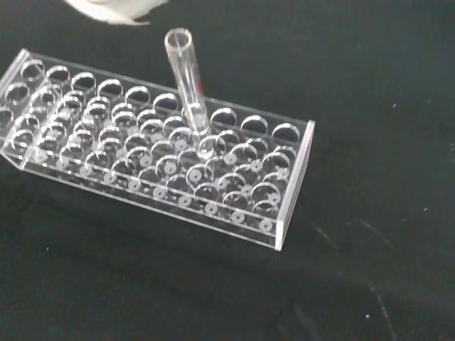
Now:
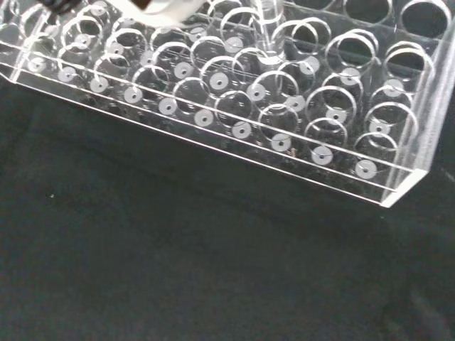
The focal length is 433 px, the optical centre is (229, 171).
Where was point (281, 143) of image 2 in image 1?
[211, 209]
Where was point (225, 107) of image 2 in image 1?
[172, 185]
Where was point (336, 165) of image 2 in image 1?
[247, 223]
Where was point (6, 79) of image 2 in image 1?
[16, 167]
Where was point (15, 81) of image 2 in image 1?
[23, 168]
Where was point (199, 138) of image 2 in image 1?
[156, 206]
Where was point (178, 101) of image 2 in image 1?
[141, 181]
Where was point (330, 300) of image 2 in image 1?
[242, 313]
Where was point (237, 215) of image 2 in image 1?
[181, 258]
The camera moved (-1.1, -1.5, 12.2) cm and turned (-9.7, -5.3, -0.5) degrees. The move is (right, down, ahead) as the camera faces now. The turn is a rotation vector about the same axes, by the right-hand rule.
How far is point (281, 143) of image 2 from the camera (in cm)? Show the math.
Match in image 1: (211, 209)
Lens distortion: small
Corrected for the turn = (211, 209) rotated by (9.7, 5.3, 0.5) degrees = (251, 135)
Disparity in x = 251 − 281 = -30 px
Pixels from centre = 251 − 229 = 22 px
Depth = (focal length × move right − pixels from centre × move ahead) ÷ disparity = (433 × (-1.1) − 22 × 12.2) ÷ (-30) = (-476.3 − 268.4) ÷ (-30) = -744.7 ÷ (-30) = 24.8 cm
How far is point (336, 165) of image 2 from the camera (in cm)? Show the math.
Match in image 1: (247, 223)
Lens distortion: small
Corrected for the turn = (247, 223) rotated by (9.7, 5.3, 0.5) degrees = (287, 150)
Disparity in x = 287 − 336 = -49 px
Pixels from centre = 287 − 229 = 58 px
Depth = (focal length × move right − pixels from centre × move ahead) ÷ disparity = (433 × (-1.1) − 58 × 12.2) ÷ (-49) = (-476.3 − 707.6) ÷ (-49) = -1183.9 ÷ (-49) = 24.2 cm
